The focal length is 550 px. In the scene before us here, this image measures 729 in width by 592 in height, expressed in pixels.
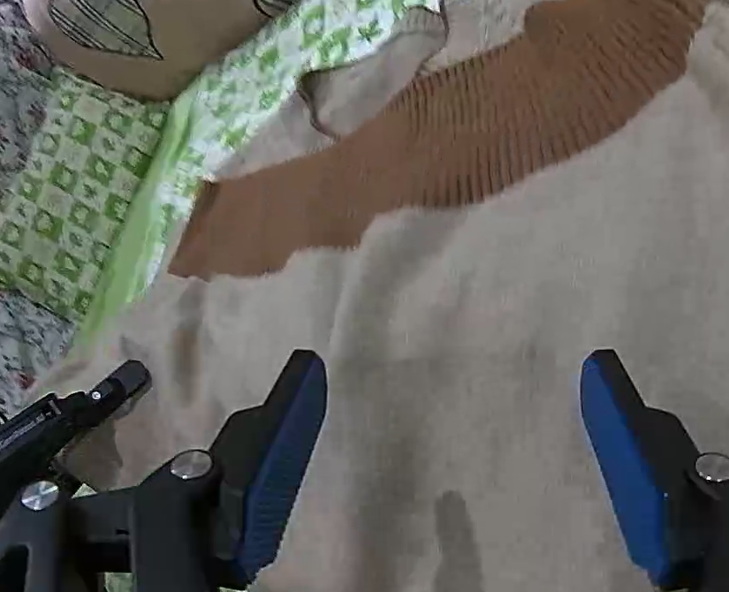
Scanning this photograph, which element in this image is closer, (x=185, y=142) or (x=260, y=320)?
(x=260, y=320)

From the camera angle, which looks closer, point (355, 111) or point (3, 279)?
point (355, 111)

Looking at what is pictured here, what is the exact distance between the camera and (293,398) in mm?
107

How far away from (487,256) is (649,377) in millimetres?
78

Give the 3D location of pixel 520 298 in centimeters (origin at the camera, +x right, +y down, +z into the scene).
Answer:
(5.2, 0.1, 17.8)

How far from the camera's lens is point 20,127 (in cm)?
71.1

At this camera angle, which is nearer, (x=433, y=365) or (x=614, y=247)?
(x=614, y=247)

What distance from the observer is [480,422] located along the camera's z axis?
17.5 cm

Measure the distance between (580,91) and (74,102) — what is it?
789mm

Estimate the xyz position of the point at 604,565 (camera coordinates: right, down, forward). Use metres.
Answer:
(0.063, 0.078, 0.129)

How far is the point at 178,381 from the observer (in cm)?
29.3

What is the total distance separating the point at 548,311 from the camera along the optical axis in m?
0.17

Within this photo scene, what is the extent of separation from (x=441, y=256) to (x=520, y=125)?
6.4 cm

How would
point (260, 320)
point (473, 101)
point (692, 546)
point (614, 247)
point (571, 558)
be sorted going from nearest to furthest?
point (692, 546), point (571, 558), point (614, 247), point (473, 101), point (260, 320)

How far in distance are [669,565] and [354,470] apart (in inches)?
5.90

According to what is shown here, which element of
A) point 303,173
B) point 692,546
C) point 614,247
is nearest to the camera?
point 692,546

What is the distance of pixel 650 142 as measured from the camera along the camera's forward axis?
0.516 ft

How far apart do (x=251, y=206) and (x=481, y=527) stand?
0.27 metres

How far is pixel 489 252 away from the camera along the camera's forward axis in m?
0.20

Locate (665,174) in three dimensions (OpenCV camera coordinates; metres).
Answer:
(0.094, -0.037, 0.150)

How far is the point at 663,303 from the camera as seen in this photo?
14.0 centimetres

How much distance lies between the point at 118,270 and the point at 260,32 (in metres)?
0.36

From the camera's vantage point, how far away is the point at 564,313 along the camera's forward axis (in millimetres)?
163
